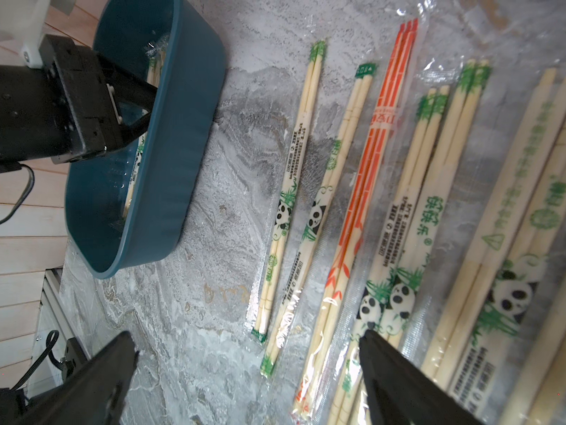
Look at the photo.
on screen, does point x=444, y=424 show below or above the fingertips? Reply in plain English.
In the image, point x=444, y=424 is below the fingertips.

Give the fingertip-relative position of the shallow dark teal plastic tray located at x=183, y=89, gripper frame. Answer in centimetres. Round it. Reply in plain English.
Move the gripper 5 centimeters left, 8 centimeters up and 14 centimeters forward.

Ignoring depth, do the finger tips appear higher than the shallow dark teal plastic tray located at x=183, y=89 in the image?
No.

